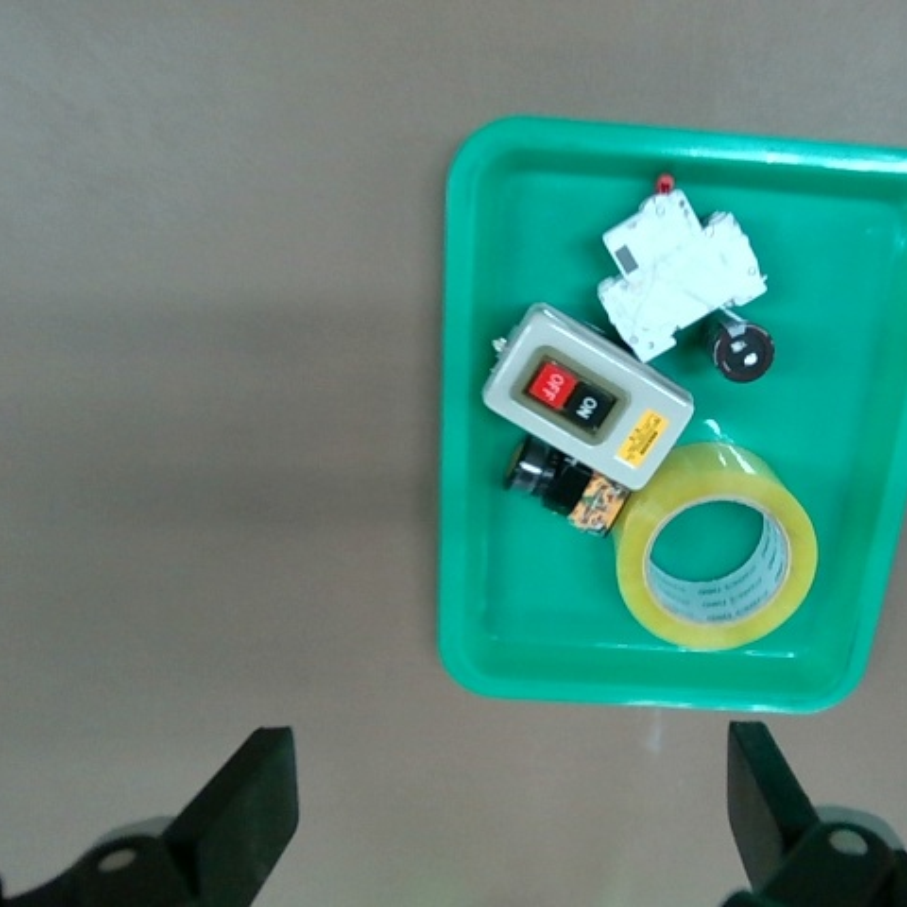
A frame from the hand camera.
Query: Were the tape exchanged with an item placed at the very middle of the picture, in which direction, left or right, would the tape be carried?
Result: Left
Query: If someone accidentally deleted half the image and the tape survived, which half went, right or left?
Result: Left
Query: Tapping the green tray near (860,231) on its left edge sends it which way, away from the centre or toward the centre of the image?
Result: Away from the centre
